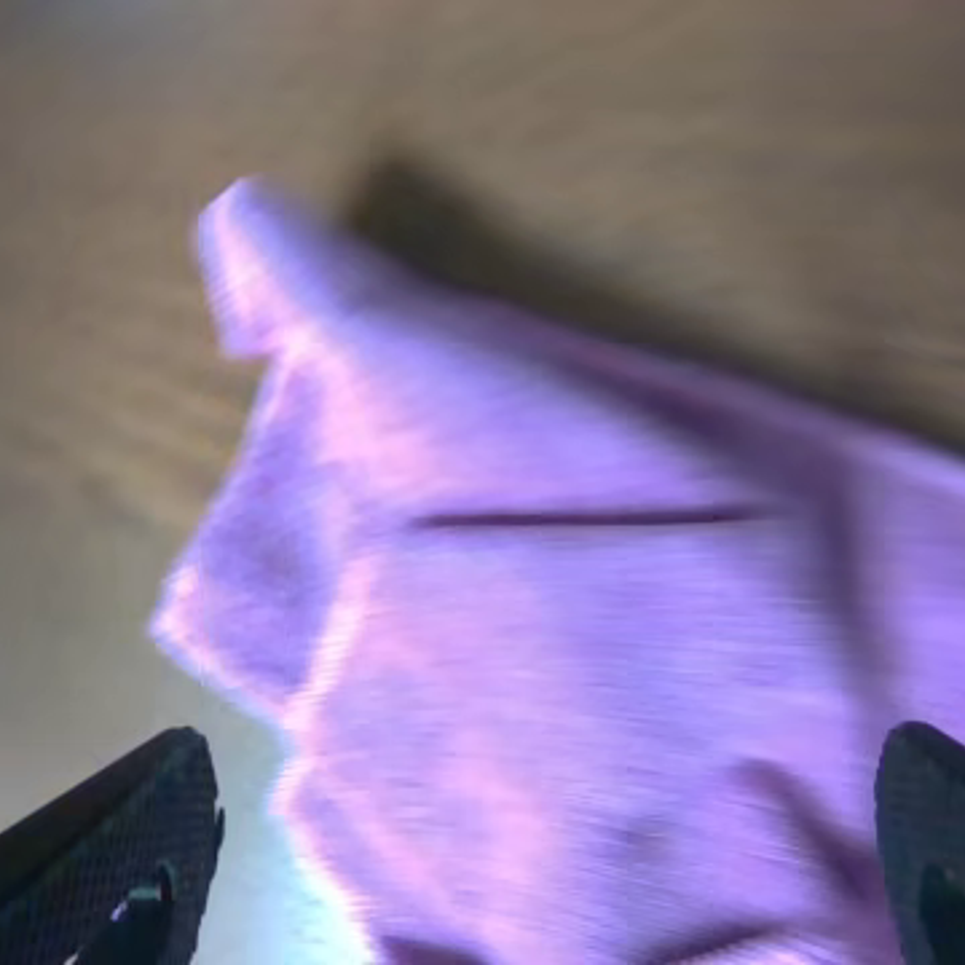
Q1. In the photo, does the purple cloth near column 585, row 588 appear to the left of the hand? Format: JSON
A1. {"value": false}

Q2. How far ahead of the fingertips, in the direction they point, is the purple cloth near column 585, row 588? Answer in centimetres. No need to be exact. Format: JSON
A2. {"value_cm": 10}

